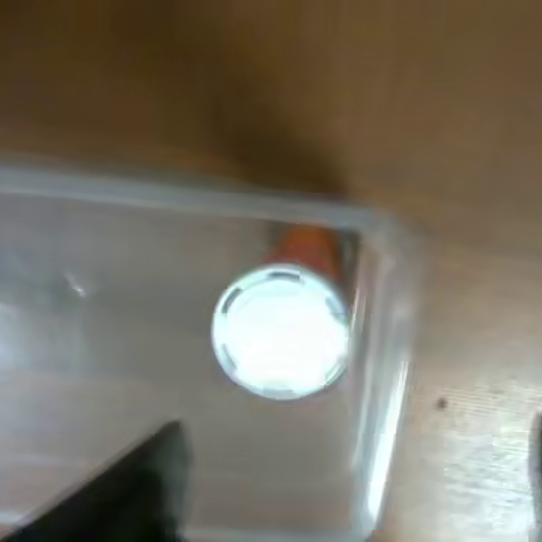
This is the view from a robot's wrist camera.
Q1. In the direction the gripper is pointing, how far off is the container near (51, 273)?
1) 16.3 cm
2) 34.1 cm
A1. 1

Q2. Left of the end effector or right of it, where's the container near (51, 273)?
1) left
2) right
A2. 1

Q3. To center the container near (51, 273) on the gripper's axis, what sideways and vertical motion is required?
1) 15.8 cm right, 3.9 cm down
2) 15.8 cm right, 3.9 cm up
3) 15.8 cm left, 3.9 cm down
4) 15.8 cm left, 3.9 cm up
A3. 3

